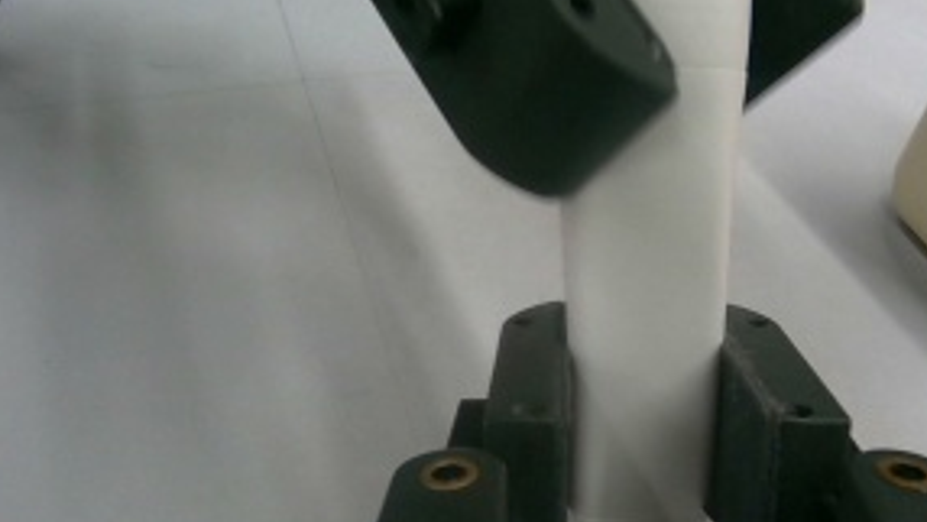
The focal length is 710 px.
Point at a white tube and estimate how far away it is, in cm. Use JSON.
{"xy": [646, 218], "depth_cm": 8.0}
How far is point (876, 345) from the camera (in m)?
0.208
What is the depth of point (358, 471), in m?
0.162
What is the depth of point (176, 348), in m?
0.178
